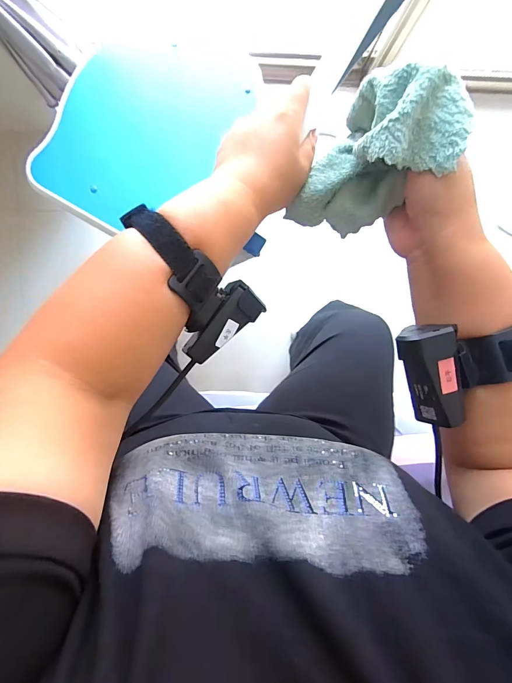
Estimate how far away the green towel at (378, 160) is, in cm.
26.3
